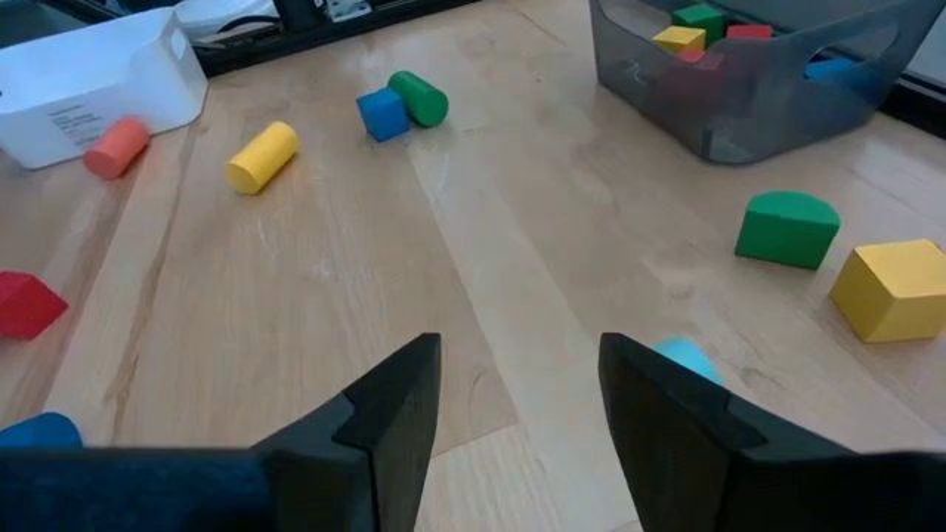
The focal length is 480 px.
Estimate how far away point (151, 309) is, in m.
0.298
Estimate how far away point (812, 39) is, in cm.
24.4
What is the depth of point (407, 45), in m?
0.553
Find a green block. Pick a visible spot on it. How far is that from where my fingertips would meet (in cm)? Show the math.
Where the fingertips would meet: at (521, 350), depth ≈ 10.9 cm
Green block: at (788, 229), depth ≈ 22.7 cm
Ahead = object depth - fingertip depth = 22.7 - 10.9 = 11.8 cm
Right of the fingertips ≈ 14.0 cm
Down from the fingertips ≈ -3.7 cm
Straight-line distance = √(ahead² + right² + down²) = √(11.8² + 14.0² + (-3.7)²) = 18.7 cm
